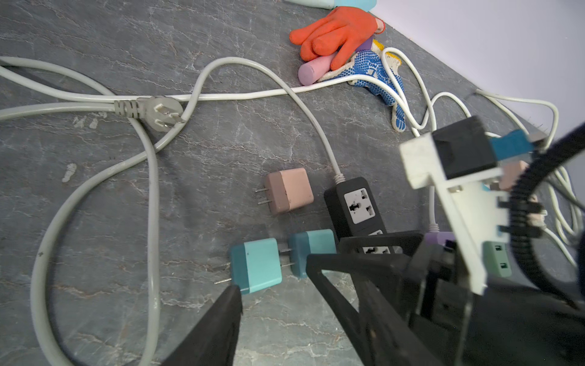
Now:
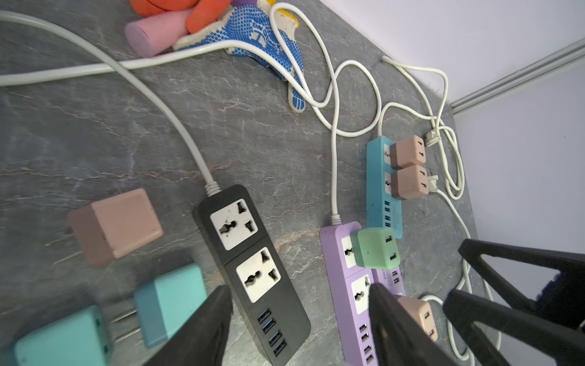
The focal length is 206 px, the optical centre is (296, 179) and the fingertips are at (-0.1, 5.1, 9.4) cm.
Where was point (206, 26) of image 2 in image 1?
[344, 65]
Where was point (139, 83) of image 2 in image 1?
[300, 101]
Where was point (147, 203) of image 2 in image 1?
[306, 178]
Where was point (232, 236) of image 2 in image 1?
[357, 214]
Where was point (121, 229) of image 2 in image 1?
[293, 190]
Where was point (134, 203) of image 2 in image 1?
[300, 176]
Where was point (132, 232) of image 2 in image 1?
[298, 194]
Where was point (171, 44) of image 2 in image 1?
[320, 77]
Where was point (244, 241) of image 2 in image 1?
[366, 220]
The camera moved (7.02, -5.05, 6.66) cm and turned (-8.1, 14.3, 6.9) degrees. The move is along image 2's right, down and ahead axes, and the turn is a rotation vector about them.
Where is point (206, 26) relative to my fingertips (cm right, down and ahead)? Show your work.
In image 1: (344, 65)
Lens distortion: small
Corrected for the turn = (344, 65) rotated by (8.1, -14.3, -6.9) degrees = (277, 24)
Disparity in x = 277 - 206 = 71 px
Pixels from centre = 277 - 296 = -19 px
Depth = (focal length · move right - pixels from centre · move ahead) / disparity = (206 · 7.02 - (-19) · 6.66) / 71 = (1446.12 - (-126.54)) / 71 = 1572.66 / 71 = 22.2 cm
Right of the camera ≈ -9.8 cm
Down from the camera ≈ -15.4 cm
From the fingertips = (right, down, depth) - fingertips = (-9.8, -15.4, 22.2) - (-0.1, 5.1, 9.4) = (-9.7, -20.5, 12.8) cm
Would the fingertips close on that exact spot? no
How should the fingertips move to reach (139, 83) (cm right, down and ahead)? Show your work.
In image 1: (300, 101)
Lens distortion: small
Corrected for the turn = (300, 101) rotated by (8.1, -14.3, -6.9) degrees = (234, 65)
Disparity in x = 234 - 139 = 95 px
Pixels from centre = 234 - 296 = -62 px
Depth = (focal length · move right - pixels from centre · move ahead) / disparity = (206 · 7.02 - (-62) · 6.66) / 95 = (1446.12 - (-412.92)) / 95 = 1859.04 / 95 = 19.6 cm
Right of the camera ≈ -15.0 cm
Down from the camera ≈ -8.6 cm
From the fingertips = (right, down, depth) - fingertips = (-15.0, -8.6, 19.6) - (-0.1, 5.1, 9.4) = (-14.9, -13.7, 10.2) cm
Would the fingertips close on that exact spot? no
